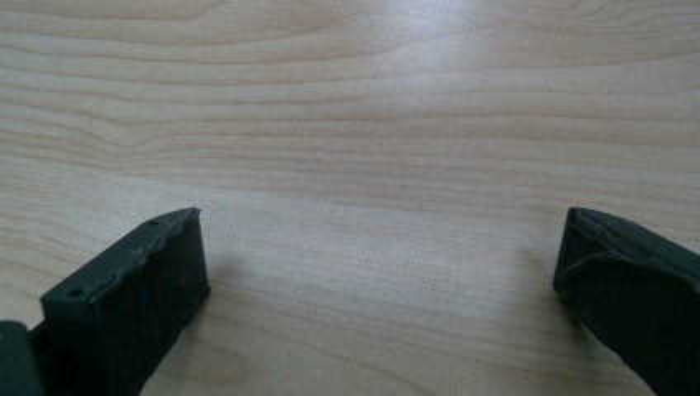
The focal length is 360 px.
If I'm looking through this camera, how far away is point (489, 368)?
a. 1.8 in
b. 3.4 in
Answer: b. 3.4 in
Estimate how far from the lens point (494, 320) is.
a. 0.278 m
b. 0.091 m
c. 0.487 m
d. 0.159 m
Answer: b. 0.091 m
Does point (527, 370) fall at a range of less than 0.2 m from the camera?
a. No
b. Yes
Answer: b. Yes
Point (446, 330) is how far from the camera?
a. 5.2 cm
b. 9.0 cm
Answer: b. 9.0 cm
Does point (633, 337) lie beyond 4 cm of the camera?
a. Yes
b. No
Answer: a. Yes
